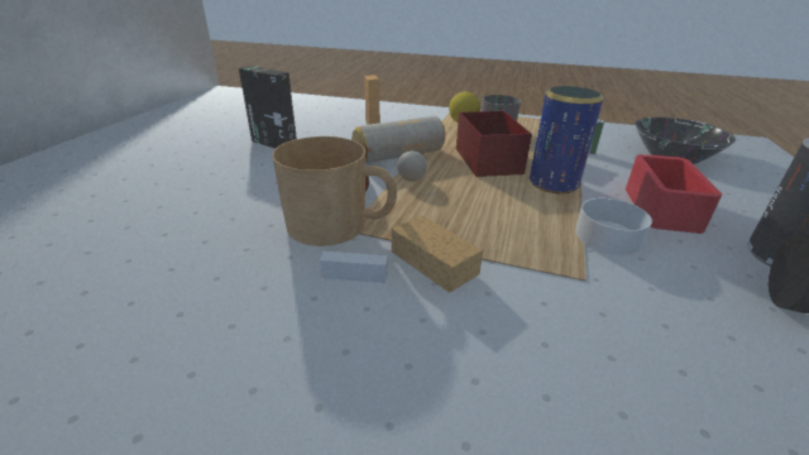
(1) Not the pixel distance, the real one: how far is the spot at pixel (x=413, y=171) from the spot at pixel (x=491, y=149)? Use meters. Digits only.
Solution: 0.111
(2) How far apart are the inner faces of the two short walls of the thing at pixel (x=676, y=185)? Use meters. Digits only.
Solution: 0.095
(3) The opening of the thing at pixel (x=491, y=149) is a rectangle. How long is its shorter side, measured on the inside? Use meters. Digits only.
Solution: 0.068
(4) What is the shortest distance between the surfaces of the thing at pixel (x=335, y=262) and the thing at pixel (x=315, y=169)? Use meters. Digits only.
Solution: 0.034
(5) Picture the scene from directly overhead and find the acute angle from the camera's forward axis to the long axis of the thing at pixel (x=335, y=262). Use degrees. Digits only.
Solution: 85
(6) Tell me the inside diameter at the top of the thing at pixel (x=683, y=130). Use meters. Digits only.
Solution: 0.126
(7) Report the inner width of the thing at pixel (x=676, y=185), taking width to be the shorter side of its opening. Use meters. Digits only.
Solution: 0.049
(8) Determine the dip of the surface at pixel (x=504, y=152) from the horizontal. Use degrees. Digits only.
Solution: 90
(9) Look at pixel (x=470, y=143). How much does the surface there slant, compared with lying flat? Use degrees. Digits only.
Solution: 90
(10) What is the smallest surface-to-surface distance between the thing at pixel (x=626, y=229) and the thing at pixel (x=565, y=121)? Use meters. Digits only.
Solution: 0.064
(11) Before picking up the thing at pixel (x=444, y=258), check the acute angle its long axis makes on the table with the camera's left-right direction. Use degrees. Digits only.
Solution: 49
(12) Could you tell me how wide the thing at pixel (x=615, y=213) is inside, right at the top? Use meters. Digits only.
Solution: 0.066
